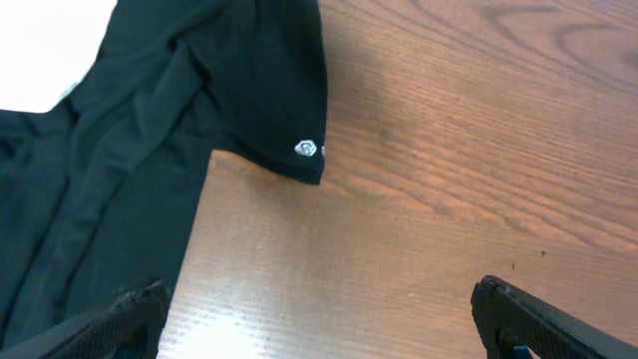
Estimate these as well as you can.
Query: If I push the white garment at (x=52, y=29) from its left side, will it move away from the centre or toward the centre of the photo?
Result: toward the centre
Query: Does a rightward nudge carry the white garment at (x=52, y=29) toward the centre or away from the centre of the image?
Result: toward the centre
